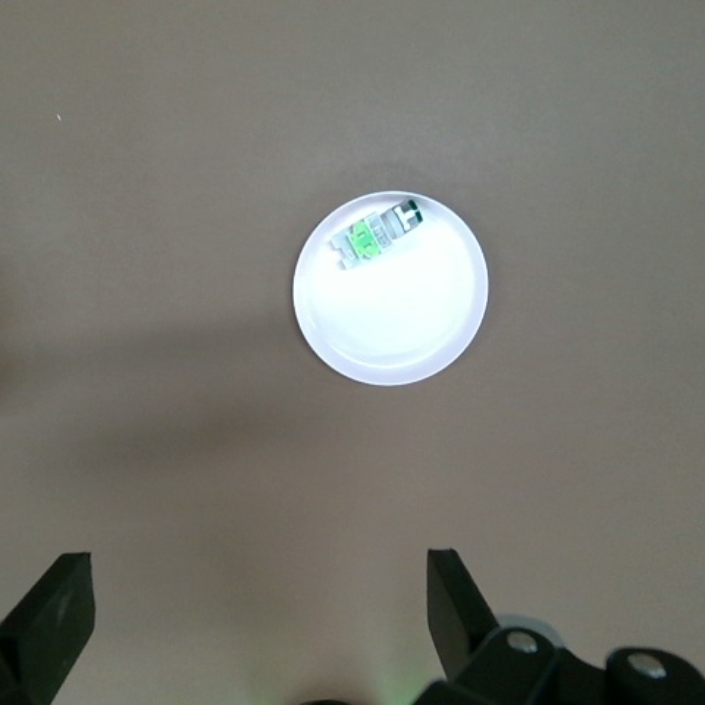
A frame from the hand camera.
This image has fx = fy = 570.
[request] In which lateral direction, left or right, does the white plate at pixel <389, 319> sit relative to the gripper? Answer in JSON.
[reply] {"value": "right"}
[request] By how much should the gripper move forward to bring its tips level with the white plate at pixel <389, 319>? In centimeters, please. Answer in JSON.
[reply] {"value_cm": 40.3}
